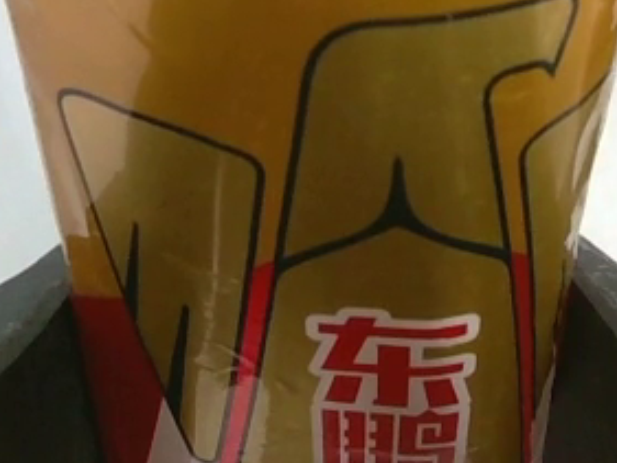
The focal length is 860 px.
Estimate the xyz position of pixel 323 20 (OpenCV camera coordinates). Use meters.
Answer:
(0.001, -0.016, 0.064)

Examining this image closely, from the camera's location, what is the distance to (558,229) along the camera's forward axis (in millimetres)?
90

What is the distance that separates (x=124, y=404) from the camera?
105 mm

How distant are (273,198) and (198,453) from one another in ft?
0.128

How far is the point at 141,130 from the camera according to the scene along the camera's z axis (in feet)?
0.243

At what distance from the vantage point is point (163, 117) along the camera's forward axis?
7.2 centimetres

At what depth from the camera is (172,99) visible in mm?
71

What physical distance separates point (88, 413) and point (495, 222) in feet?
0.213

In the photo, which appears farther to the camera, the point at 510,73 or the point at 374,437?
the point at 374,437

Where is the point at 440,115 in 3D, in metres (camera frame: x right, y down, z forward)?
(0.011, -0.010, 0.071)

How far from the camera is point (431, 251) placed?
81 mm

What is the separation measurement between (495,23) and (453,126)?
0.010 meters

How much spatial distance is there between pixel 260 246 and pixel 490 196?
22 mm

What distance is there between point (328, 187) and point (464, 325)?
24mm

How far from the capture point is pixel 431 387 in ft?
0.310

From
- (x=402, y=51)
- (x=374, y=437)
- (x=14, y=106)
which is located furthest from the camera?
(x=14, y=106)

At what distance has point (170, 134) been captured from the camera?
0.073 meters

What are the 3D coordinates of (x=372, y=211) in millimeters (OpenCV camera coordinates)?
(6, -2, 78)

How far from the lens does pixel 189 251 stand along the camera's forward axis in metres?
0.082

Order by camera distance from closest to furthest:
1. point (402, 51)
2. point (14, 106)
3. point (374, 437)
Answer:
point (402, 51), point (374, 437), point (14, 106)

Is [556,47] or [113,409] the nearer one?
[556,47]

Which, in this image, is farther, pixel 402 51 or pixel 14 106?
pixel 14 106
